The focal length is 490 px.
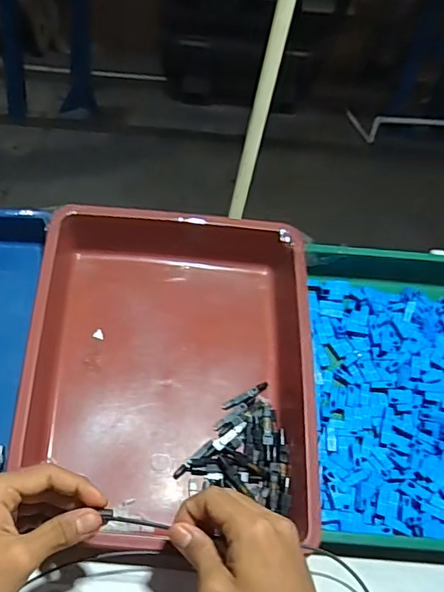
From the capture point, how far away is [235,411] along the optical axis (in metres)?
0.485

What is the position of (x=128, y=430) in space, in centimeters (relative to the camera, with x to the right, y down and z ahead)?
(-9.4, 13.5, 46.2)

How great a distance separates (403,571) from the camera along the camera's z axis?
1.361 ft

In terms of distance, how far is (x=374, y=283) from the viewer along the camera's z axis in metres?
0.608

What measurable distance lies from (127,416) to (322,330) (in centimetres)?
23.2

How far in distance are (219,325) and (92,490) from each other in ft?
0.923

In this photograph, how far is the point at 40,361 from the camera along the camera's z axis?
0.434m

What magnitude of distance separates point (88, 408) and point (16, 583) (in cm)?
22.8

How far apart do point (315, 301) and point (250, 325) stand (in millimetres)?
77

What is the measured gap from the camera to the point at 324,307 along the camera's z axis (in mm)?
578

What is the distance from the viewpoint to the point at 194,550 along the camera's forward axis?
0.298 metres

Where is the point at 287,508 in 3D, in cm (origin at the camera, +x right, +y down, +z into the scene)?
(5.8, 19.3, 42.4)

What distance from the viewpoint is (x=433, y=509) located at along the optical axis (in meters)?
0.450

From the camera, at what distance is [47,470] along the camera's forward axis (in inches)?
11.46

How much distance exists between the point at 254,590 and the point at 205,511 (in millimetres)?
62

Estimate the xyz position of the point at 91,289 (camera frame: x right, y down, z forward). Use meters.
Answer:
(-0.147, -0.002, 0.543)

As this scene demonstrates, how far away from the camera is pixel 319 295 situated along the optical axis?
58.4 cm
